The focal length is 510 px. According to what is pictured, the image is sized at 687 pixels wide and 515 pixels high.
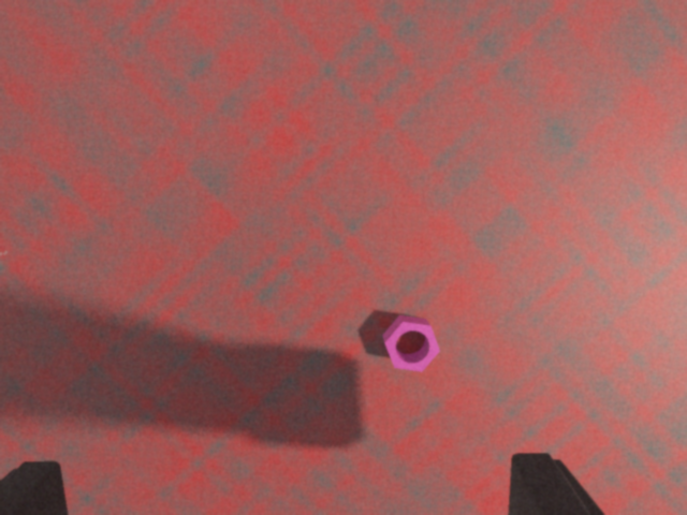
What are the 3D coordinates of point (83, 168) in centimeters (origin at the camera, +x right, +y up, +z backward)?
(-5.1, 1.7, -9.8)

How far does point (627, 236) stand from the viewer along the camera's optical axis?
0.337 ft

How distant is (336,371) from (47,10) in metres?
0.089

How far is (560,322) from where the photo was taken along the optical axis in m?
0.106

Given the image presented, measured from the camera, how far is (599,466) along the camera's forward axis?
11.1 cm

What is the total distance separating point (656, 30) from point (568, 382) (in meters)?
0.072

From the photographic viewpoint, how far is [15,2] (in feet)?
0.305

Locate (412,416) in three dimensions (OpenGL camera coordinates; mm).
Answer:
(15, -34, -108)

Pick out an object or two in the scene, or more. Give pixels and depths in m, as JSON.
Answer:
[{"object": "nut", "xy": [420, 355], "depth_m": 0.103}]

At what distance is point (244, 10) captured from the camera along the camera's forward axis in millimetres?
94

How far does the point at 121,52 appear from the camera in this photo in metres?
0.095

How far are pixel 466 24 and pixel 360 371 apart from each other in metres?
0.072

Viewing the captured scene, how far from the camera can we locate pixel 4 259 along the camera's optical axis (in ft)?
0.331

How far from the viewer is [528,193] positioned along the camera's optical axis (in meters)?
0.101

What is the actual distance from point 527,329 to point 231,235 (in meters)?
0.064
